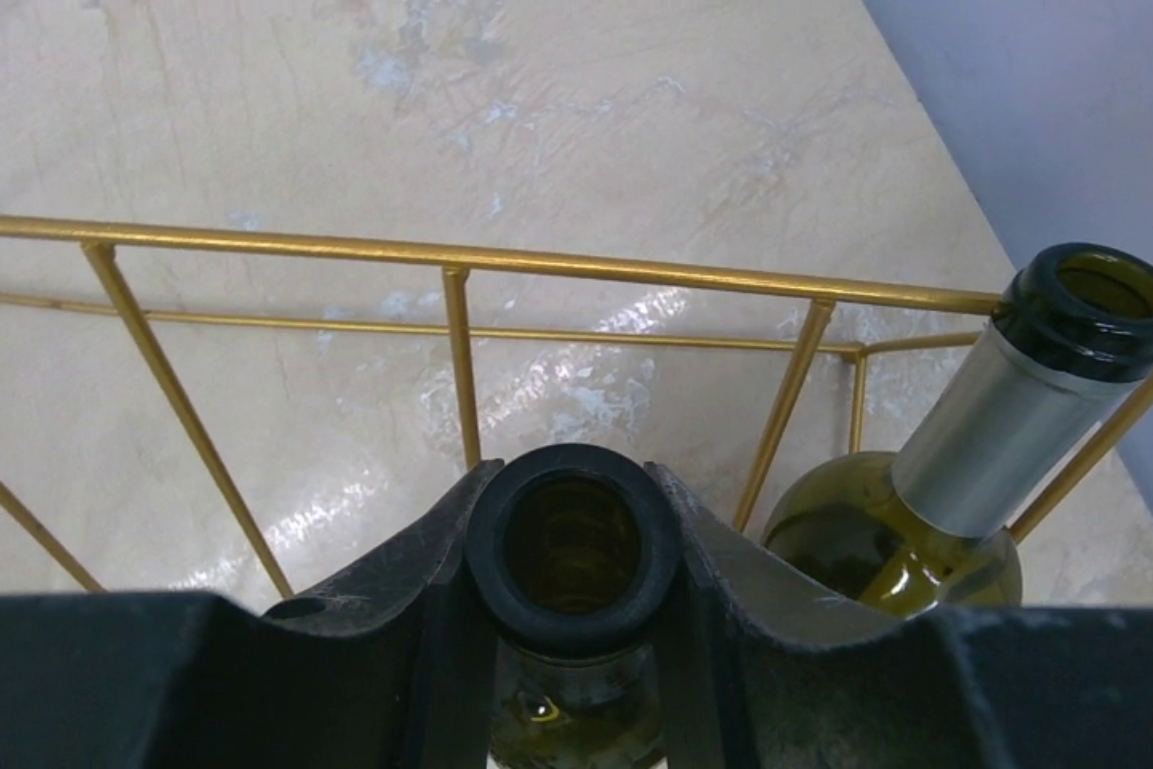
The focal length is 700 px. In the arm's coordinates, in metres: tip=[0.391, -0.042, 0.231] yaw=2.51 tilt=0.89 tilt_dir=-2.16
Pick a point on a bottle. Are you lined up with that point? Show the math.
Bottle: at (886, 524)
Spot straight below the gripper: (572, 517)
Gap right in the picture ≈ 0.079 m
Gap up in the picture ≈ -0.005 m
Picture right, in the arm's axes = (cos(yaw), sin(yaw)) = (cos(2.51), sin(2.51)) = (-0.807, 0.590)
Picture up, in the arm's axes = (-sin(yaw), cos(yaw)) = (-0.590, -0.807)
Move = gap right × picture right + gap up × picture up = 0.079 × (-0.807, 0.590) + (-0.005) × (-0.590, -0.807) = (-0.061, 0.051) m
Goal = tip + move = (0.391, -0.042) + (-0.061, 0.051) = (0.330, 0.009) m
Distance to move = √((-0.061)² + 0.051²) = 0.080 m
Lined up (within 0.02 m)? 0.080 ≥ 0.02, so no
